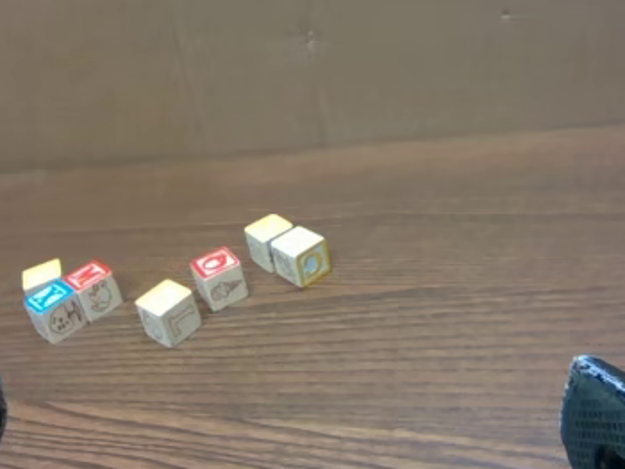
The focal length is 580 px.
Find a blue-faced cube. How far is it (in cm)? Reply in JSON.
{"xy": [52, 304], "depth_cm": 41.7}
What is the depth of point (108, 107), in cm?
71.0
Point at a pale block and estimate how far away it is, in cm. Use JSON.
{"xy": [166, 305], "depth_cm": 38.8}
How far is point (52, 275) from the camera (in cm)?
45.3
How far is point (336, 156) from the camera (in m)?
0.616
